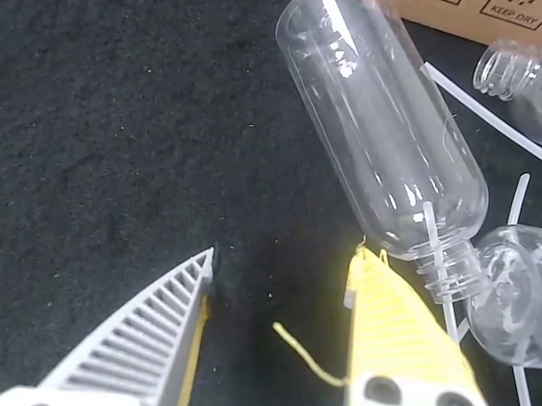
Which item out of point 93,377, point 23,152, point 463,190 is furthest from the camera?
point 23,152

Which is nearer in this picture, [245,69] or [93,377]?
[93,377]

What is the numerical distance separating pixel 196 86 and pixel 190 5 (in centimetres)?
4.1

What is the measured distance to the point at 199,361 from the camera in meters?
0.146

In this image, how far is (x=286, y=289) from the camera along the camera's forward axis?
0.154 meters

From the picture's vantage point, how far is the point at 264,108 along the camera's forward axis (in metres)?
0.173

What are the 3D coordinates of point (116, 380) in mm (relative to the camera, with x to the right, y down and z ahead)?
(-30, 34, 82)

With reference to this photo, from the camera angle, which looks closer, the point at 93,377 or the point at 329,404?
the point at 93,377

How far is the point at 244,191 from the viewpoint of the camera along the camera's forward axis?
0.164m

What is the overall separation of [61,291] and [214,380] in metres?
0.063

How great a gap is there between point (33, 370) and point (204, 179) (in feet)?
0.291

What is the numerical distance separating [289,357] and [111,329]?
7.4 cm

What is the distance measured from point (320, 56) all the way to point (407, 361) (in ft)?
0.336

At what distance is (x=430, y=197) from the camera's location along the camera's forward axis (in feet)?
0.425

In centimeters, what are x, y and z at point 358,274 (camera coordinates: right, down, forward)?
(2.4, 2.0, 11.8)

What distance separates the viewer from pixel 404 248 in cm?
13.4

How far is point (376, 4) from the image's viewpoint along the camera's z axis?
5.75 inches

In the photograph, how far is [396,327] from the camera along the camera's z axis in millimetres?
96

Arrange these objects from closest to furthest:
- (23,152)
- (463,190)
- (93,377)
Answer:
(93,377), (463,190), (23,152)

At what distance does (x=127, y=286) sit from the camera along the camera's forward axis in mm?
152

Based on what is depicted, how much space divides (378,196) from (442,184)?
0.019 m

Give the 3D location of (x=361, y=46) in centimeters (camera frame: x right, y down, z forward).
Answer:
(3.0, -5.2, 14.0)

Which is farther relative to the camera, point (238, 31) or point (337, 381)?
point (238, 31)
